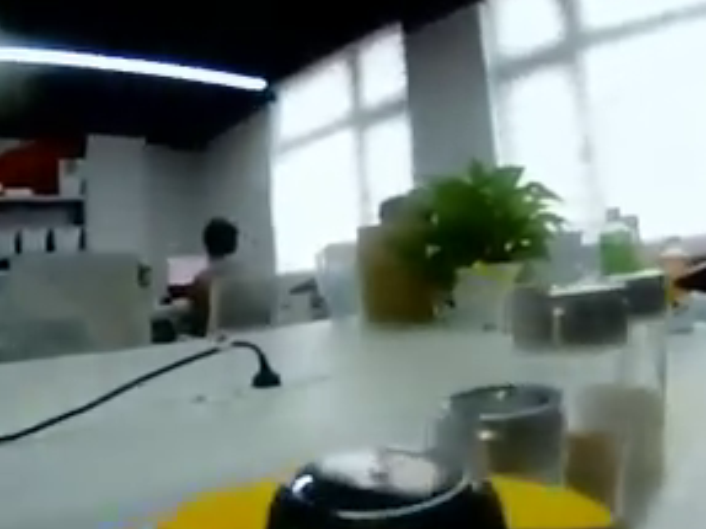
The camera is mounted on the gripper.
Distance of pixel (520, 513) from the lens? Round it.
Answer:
0.09 m
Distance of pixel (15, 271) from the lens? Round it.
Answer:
1.34 m
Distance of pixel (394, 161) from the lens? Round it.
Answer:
3.61 m
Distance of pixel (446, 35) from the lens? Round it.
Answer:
3.14 m
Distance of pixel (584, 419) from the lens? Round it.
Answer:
0.20 m
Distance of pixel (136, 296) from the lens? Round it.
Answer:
1.51 m
